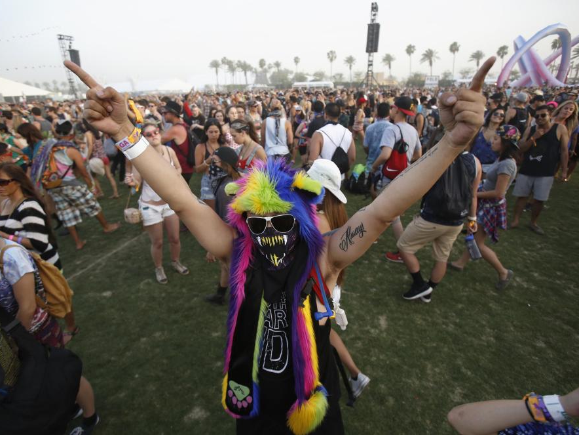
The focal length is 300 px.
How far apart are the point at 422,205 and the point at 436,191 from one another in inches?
14.6

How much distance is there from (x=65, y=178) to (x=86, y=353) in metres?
3.42

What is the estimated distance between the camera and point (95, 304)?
4333 mm

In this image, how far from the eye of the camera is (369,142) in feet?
19.9

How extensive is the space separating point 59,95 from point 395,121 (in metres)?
60.6

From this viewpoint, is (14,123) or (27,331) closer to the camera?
(27,331)

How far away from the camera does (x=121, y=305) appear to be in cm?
431

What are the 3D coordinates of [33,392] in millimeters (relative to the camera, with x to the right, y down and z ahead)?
(-1517, 1034, 1836)

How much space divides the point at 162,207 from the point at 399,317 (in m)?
3.47

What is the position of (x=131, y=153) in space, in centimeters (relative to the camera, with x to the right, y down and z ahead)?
(-71, -29, 139)

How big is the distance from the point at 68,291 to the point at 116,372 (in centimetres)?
106

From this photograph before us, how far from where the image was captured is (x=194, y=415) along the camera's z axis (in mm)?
2768

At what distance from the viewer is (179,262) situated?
16.7ft

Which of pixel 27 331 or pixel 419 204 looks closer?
pixel 27 331

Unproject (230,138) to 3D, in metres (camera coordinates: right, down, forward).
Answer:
(-1.13, -1.52, 5.83)

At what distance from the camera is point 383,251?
5343mm

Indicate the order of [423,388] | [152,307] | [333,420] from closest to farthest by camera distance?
[333,420], [423,388], [152,307]

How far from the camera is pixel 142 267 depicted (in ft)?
17.1

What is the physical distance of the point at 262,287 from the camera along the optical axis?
1.66 m

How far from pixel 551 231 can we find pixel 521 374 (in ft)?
13.5

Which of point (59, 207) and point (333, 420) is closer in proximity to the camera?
point (333, 420)

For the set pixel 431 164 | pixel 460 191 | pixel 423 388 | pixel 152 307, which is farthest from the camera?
pixel 152 307

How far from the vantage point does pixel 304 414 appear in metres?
1.61
